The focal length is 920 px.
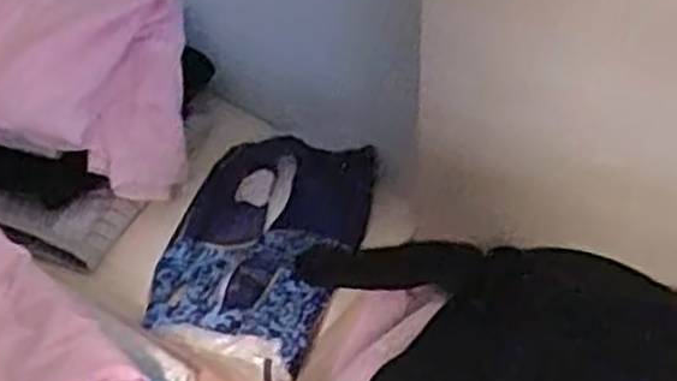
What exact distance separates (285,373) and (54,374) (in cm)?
14.9

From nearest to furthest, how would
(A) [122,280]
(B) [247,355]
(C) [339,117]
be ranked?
(B) [247,355], (A) [122,280], (C) [339,117]

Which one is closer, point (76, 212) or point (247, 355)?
point (247, 355)

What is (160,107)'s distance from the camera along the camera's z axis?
0.69m

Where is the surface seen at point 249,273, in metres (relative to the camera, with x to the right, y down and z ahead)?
(-0.061, 0.057, 0.635)

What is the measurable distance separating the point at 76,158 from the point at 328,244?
19.2cm

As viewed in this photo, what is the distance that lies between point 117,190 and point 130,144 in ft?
0.12

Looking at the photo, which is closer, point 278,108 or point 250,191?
point 250,191

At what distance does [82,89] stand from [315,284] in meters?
0.23

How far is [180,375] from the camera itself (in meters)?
0.56

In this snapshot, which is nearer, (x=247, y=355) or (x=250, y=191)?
(x=247, y=355)

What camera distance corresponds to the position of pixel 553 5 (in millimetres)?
542

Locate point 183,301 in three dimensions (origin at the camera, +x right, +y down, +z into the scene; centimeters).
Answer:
(-10.6, 7.5, 62.8)

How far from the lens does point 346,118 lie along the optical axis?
72.6 centimetres

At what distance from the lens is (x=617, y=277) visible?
1.705 feet

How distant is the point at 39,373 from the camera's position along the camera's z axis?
0.52m

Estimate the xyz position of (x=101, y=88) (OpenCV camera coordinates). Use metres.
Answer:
(-0.174, -0.075, 0.686)

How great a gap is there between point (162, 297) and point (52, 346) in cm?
11.9

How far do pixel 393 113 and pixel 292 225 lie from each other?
115 mm

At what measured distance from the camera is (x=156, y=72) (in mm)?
702

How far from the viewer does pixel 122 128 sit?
68.0cm

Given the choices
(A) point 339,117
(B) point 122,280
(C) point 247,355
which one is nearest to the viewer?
(C) point 247,355

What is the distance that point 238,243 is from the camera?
659 millimetres
